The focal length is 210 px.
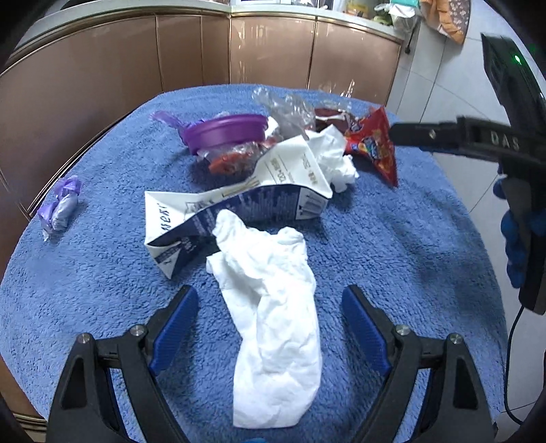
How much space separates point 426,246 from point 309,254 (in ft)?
0.384

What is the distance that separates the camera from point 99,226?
0.147 metres

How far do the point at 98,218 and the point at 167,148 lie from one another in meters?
0.122

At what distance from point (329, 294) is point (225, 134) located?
136 mm

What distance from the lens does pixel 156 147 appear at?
0.226 meters

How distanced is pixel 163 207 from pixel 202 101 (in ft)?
1.035

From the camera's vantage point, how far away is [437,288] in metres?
0.129

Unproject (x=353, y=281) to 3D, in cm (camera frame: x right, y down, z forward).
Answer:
(5.6, 3.6, 13.3)

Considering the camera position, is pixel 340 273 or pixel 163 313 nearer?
pixel 163 313

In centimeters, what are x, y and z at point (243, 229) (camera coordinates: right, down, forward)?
(-1.5, 0.0, 11.4)

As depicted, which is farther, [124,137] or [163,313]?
[124,137]

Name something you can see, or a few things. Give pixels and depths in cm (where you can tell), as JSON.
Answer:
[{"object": "crumpled white tissue", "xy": [276, 327], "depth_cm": 8.9}, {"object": "blue towel-covered table", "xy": [392, 259], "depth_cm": 14.5}, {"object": "red snack bag", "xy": [375, 147], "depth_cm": 18.5}, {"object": "small purple wrapper", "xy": [60, 204]}, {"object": "purple lid", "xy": [225, 131], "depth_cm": 14.2}]

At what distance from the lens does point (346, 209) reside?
175mm

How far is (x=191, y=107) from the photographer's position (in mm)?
309

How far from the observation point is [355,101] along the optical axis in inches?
14.94

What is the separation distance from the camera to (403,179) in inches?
8.47

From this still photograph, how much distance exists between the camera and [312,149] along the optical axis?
0.143 metres

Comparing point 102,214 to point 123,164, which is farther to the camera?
point 123,164
